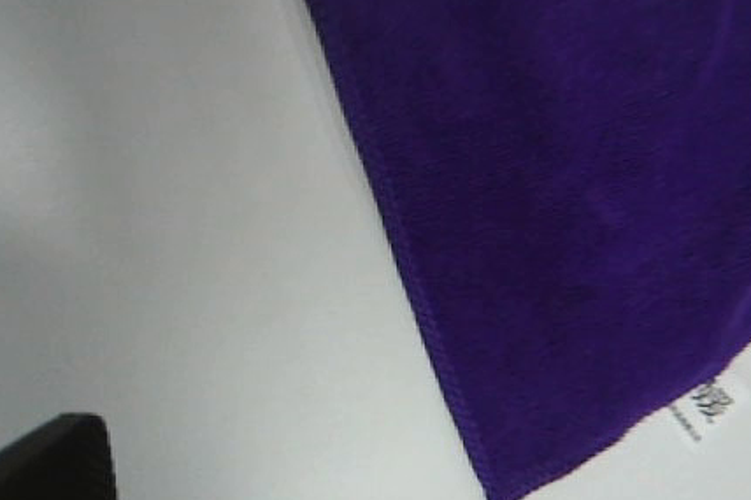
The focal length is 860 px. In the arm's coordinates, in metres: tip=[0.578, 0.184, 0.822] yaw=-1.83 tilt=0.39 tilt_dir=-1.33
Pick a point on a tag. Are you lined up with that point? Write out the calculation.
Tag: at (706, 407)
Going straight down, the gripper lands at: (316, 302)
Gap right in the picture: about 0.119 m
Gap up in the picture: about -0.041 m
Picture right, in the arm's axes = (cos(yaw), sin(yaw)) = (cos(-1.83), sin(-1.83)) = (-0.256, -0.967)
Picture up, in the arm's axes = (-sin(yaw), cos(yaw)) = (0.967, -0.256)
Move = gap right * picture right + gap up * picture up = 0.119 * (-0.256, -0.967) + (-0.041) * (0.967, -0.256) = (-0.070, -0.105) m
Goal = tip + move = (0.578, 0.184) + (-0.070, -0.105) = (0.508, 0.079) m
Length of the move = sqrt((-0.070)^2 + (-0.105)^2) = 0.126 m
Lined up (within 0.02 m)? 0.126 >= 0.02, so no
